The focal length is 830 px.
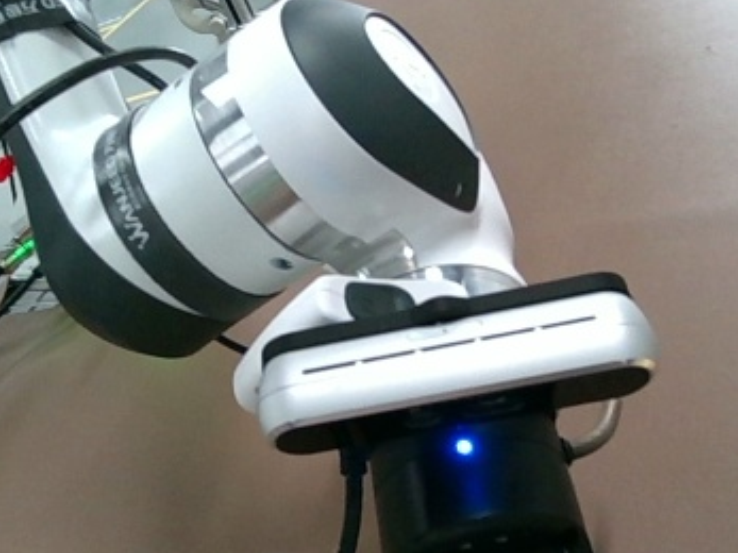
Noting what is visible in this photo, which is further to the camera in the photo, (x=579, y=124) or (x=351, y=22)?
(x=579, y=124)

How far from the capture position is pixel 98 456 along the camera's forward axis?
605 millimetres

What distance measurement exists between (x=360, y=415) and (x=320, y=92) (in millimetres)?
97

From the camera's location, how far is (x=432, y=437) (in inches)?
8.95

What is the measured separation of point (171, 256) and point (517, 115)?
22.23 inches

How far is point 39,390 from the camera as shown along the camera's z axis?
0.714 m

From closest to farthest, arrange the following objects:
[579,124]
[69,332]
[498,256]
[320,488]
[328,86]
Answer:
[328,86], [498,256], [320,488], [579,124], [69,332]

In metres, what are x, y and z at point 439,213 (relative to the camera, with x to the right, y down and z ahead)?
(0.022, -0.020, 0.263)

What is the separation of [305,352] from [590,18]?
0.780m

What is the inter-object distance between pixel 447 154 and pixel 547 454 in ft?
0.319

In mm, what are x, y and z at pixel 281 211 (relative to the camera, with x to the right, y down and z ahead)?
(-28, -20, 262)

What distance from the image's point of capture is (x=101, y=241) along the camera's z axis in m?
0.290

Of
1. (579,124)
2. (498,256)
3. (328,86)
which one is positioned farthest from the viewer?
(579,124)

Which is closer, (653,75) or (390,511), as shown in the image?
(390,511)

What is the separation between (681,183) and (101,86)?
1.414 feet

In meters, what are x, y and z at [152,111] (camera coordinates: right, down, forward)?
(-0.075, -0.057, 0.289)

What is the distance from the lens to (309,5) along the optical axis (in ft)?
0.878

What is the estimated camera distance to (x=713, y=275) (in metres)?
0.518

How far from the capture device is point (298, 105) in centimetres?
25.0

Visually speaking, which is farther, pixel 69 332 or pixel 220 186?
pixel 69 332

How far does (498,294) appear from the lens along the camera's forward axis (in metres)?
0.233

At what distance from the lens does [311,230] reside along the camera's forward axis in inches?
10.41

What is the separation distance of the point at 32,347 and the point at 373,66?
632 millimetres
